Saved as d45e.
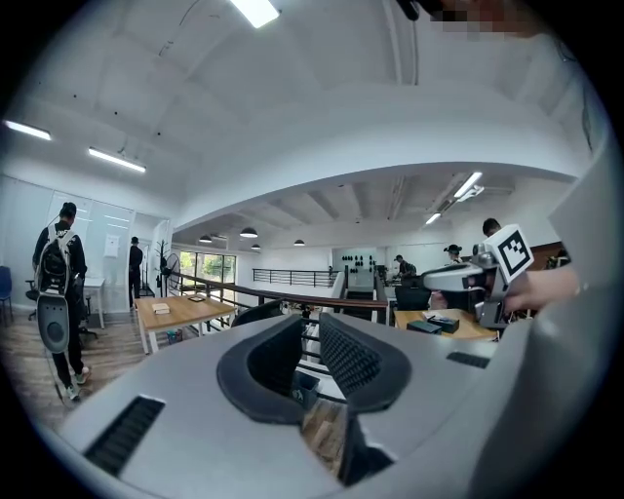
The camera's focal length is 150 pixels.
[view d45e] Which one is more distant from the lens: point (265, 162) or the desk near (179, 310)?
point (265, 162)

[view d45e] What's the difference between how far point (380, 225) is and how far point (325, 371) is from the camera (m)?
5.53 m

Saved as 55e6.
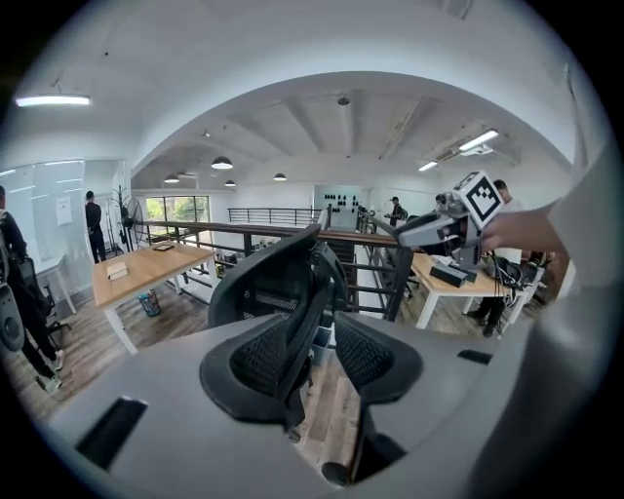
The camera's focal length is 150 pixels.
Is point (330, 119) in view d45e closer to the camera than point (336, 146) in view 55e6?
yes

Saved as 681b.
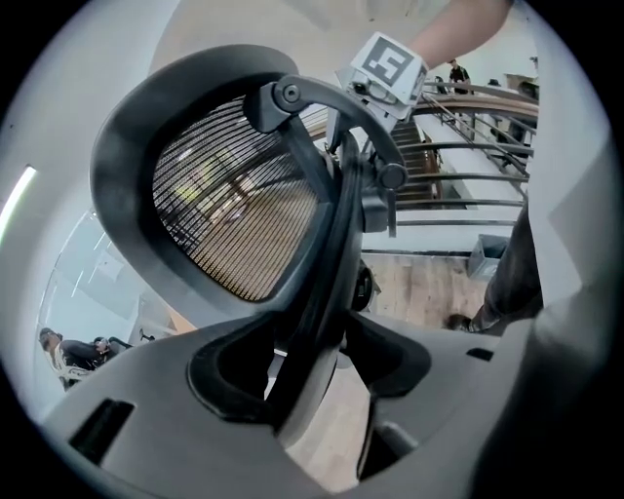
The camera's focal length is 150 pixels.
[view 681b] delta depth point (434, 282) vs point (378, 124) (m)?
0.64 m

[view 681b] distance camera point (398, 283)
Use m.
0.95 m

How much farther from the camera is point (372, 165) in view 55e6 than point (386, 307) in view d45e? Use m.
4.82 m

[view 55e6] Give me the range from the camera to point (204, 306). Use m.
1.52 m

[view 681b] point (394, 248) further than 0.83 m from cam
yes

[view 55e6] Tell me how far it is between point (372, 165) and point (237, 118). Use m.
5.55 m

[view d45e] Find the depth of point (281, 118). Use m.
1.74 m

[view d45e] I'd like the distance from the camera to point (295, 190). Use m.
1.55 m

